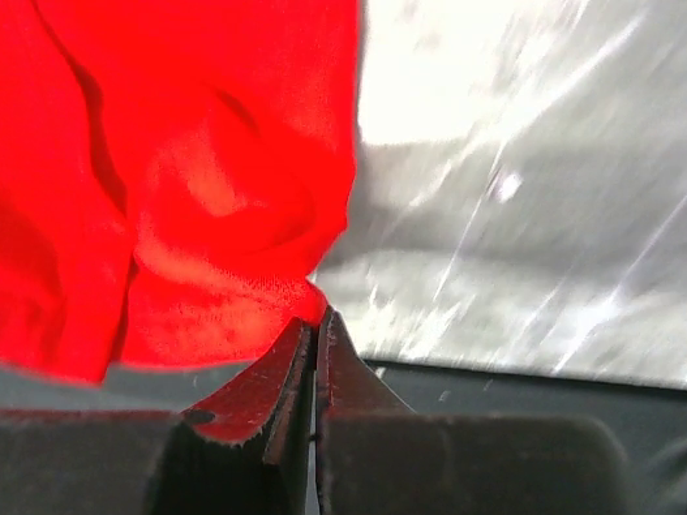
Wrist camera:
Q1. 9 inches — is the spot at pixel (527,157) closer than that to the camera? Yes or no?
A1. yes

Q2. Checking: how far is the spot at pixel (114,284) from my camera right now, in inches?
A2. 8.1 inches

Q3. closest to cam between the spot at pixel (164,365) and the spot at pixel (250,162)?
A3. the spot at pixel (250,162)

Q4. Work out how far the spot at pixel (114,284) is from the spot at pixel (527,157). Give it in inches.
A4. 6.4 inches

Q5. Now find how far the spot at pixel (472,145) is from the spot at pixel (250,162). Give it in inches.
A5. 2.8 inches

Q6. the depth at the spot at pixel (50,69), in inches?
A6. 6.8 inches

